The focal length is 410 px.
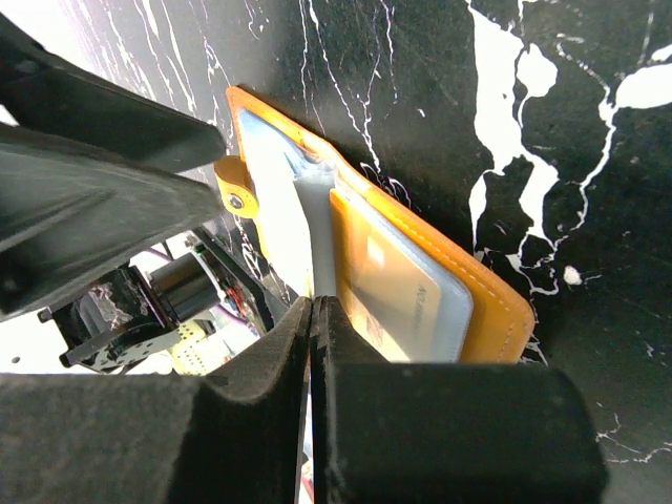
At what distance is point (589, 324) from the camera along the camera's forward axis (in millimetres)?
92

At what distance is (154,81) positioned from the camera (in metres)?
0.284

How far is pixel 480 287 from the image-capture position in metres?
0.100

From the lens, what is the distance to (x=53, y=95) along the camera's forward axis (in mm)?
164

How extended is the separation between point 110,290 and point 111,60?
0.204 m

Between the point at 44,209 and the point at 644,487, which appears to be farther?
the point at 44,209

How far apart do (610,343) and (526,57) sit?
0.207 feet

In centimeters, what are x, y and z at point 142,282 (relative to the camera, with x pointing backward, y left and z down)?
(-38.3, 18.1, 2.5)

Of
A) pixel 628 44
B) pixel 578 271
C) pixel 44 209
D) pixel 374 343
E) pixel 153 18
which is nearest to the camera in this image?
pixel 628 44

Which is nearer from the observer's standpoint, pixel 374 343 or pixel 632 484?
pixel 632 484

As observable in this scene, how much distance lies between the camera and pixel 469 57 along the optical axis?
3.26 inches

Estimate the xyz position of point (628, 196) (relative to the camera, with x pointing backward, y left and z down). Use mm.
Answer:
(-72, -51, -10)

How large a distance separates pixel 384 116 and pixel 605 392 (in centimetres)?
8.8

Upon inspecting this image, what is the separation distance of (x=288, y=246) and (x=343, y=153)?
0.223ft

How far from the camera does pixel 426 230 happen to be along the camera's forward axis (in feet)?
0.366

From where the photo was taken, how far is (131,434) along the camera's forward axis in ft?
0.100

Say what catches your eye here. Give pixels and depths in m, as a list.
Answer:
- credit cards [405, 294]: 0.126 m

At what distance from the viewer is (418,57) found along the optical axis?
0.093 metres
